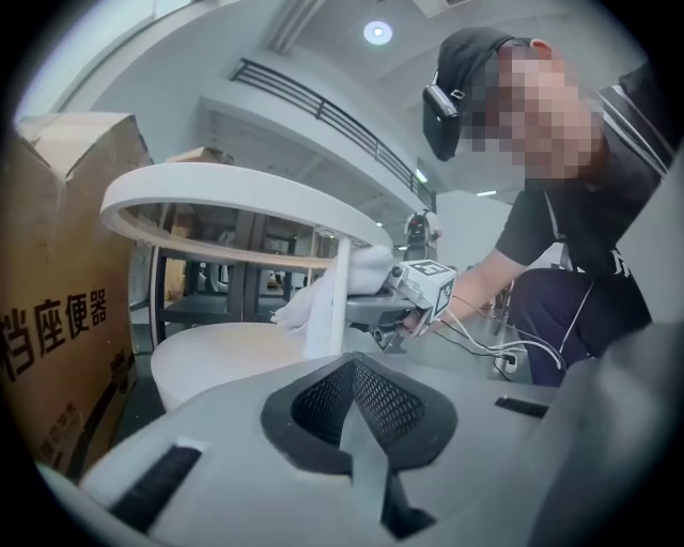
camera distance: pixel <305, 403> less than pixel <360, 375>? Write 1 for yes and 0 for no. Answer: 1
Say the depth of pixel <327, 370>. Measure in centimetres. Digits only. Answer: 9
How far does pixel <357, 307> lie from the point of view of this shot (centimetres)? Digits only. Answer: 17
